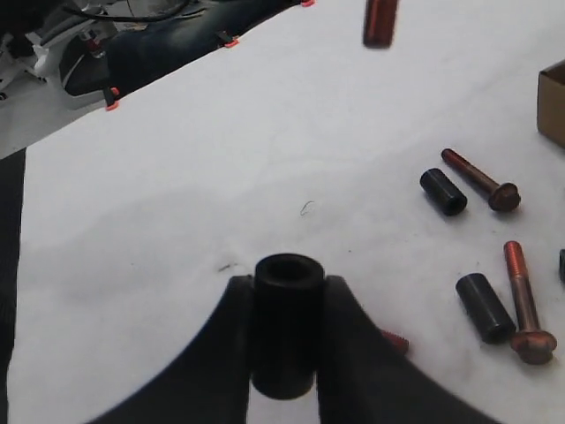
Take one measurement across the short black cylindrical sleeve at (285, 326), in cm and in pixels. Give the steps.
True size ≈ 3.5 cm
Endpoints: (279, 399), (292, 253)
Apparent size = √((292 - 279)² + (399 - 253)²) = 147 px
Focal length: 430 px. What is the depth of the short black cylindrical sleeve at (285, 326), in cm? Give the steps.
Distance = focal length × true size / apparent size = 430 × 3.5 / 147 = 10.2 cm
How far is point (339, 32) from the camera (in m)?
0.56
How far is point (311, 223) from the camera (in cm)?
33.3
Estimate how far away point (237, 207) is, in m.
0.37
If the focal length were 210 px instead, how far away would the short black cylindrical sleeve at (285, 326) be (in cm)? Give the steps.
Distance = focal length × true size / apparent size = 210 × 3.5 / 147 = 5.0 cm
